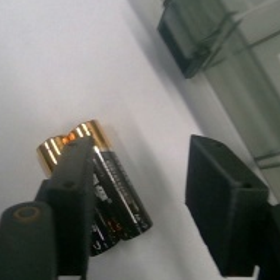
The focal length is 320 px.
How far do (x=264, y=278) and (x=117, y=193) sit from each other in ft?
0.21

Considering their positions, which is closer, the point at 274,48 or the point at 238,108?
the point at 238,108

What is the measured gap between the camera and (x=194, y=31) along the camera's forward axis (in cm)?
11.8

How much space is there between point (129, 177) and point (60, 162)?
2.24 inches

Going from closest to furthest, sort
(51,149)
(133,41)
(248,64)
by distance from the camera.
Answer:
(248,64)
(51,149)
(133,41)

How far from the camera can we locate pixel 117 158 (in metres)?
0.14

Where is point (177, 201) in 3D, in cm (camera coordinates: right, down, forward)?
(1.6, 2.7, 13.7)

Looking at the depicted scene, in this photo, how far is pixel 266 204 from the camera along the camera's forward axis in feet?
0.24

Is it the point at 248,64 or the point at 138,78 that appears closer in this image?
the point at 248,64

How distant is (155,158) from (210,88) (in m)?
0.04

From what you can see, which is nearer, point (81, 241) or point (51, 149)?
point (81, 241)

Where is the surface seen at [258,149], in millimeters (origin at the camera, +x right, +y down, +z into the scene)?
(47, 4, 131)

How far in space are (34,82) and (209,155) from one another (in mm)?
91

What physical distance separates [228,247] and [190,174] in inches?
1.11

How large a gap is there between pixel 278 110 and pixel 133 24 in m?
0.08

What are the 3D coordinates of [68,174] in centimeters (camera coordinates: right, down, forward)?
(-1.8, 0.8, 7.7)

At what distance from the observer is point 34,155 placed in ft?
0.44

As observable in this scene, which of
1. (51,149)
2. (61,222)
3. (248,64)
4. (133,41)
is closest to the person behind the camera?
(61,222)

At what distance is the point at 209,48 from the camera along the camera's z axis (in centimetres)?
11.9

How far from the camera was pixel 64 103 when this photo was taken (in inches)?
5.54

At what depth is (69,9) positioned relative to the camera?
14.8 centimetres

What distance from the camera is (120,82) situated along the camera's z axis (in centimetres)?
14.4

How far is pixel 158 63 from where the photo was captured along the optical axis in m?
0.15
